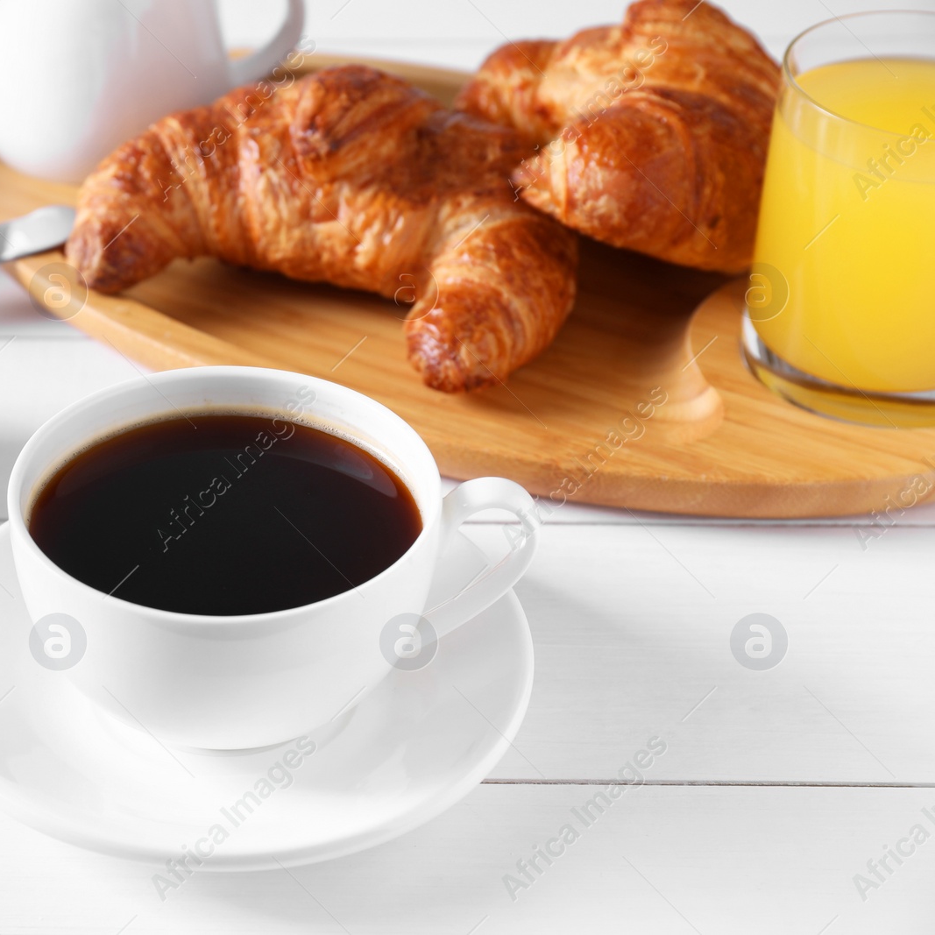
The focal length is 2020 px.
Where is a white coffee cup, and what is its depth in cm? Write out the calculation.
Location: (276, 645)
Edge pixels: (24, 598), (533, 544)
Span in the image = sqrt((533 - 24)^2 + (598 - 544)^2) = 512 px
True span ≈ 11.4 cm
Distance = focal length * true span / span in the image = 2020 * 11.4 / 512 = 45.0 cm
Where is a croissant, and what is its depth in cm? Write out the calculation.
Location: (345, 213)
Edge pixels: (109, 159), (572, 264)
Span in the image = sqrt((572 - 109)^2 + (264 - 159)^2) = 475 px
True span ≈ 14.8 cm
Distance = focal length * true span / span in the image = 2020 * 14.8 / 475 = 62.9 cm
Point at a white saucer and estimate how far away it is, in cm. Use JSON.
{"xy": [195, 785], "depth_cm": 45.8}
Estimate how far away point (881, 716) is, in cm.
51.3
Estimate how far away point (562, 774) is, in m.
0.495
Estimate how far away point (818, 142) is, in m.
0.566
